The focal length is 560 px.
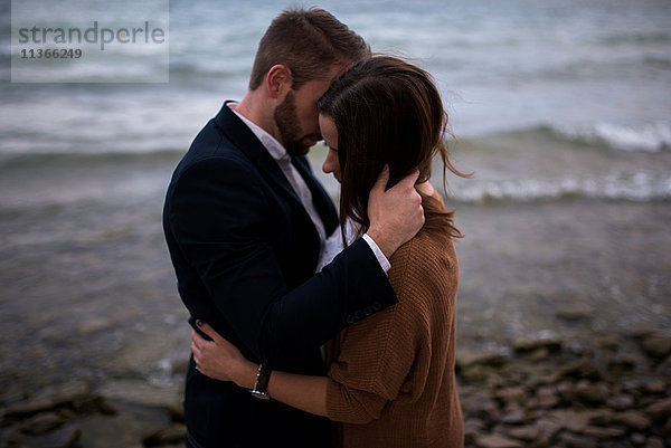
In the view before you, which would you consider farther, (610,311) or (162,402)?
(610,311)

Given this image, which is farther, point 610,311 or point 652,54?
point 652,54

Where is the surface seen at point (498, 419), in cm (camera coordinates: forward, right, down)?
(366, 107, 129)

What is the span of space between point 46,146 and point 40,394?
7.25 m

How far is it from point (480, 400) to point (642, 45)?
82.2ft

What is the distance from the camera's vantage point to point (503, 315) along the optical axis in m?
4.91

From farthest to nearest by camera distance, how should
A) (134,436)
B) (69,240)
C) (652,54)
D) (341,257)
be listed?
1. (652,54)
2. (69,240)
3. (134,436)
4. (341,257)

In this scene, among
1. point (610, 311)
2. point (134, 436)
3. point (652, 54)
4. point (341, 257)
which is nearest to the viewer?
point (341, 257)

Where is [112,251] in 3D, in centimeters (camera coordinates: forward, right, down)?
(621, -249, 31)

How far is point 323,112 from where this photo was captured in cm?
177

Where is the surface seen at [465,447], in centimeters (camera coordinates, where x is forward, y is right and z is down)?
(338, 79, 136)

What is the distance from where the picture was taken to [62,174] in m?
8.96

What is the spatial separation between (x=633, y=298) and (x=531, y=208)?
265 cm

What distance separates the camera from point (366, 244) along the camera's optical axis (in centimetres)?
159

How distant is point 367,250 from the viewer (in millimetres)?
1578

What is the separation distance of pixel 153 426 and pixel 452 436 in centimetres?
243

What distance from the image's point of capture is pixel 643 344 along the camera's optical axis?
429 centimetres

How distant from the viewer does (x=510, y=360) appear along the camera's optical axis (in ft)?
14.1

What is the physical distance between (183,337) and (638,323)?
3784mm

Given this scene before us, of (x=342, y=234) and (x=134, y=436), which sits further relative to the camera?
(x=134, y=436)

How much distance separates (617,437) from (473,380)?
3.30ft

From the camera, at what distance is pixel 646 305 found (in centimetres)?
491

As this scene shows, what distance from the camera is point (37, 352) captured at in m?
4.43
